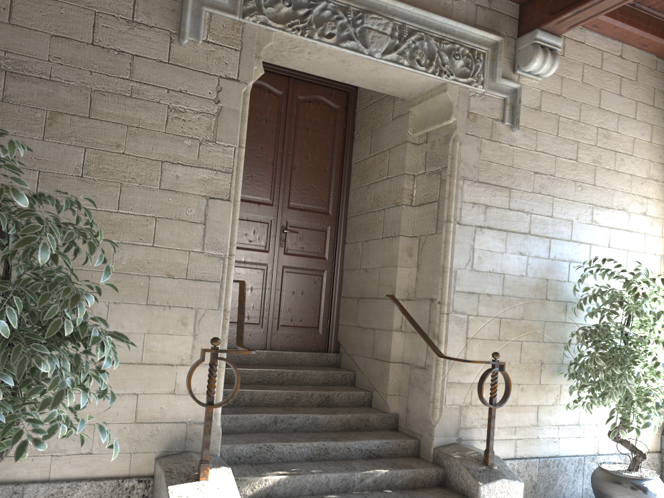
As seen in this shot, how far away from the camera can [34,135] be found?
2586 mm

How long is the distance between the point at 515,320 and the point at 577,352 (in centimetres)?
58

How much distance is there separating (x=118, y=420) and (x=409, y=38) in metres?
2.54

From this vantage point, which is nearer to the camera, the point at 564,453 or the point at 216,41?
the point at 216,41

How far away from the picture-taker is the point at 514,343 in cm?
370

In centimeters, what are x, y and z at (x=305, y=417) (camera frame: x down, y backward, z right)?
(100, -347, -15)

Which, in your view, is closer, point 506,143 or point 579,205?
point 506,143

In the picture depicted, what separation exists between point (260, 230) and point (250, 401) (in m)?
1.27

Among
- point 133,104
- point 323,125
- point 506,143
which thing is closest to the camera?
point 133,104

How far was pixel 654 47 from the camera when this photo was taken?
4.26 metres

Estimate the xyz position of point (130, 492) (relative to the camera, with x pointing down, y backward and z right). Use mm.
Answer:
(1113, -2654, -918)

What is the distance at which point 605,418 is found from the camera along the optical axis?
4.03 m

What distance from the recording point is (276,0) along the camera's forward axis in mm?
3103

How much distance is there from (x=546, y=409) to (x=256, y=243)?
225 centimetres

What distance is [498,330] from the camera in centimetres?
365

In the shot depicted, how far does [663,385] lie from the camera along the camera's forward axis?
11.4ft

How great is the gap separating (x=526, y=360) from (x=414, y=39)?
2.07 metres

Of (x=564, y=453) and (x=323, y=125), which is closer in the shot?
(x=564, y=453)

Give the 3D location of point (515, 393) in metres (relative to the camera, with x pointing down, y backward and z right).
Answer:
(0.91, -3.69, 1.15)

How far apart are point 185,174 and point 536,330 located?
2384 mm

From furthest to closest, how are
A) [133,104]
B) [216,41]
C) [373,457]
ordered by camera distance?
[373,457], [216,41], [133,104]

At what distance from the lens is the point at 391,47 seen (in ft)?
11.1

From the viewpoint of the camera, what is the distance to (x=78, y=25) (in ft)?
8.83
